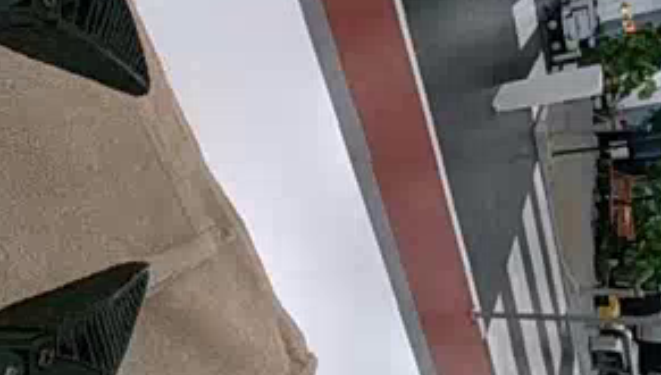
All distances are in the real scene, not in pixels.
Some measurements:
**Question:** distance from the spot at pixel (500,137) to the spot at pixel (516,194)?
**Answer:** 0.64 metres

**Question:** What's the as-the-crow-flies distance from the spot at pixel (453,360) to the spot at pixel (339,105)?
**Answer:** 2.12 metres

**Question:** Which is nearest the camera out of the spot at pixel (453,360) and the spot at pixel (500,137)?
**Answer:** the spot at pixel (453,360)

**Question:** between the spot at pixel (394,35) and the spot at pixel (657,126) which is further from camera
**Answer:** the spot at pixel (657,126)

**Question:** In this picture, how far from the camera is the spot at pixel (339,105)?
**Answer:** 2.33 metres

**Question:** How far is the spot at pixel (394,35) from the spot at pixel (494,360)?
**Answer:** 2.42 metres

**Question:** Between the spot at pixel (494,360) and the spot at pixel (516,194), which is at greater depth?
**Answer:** the spot at pixel (516,194)

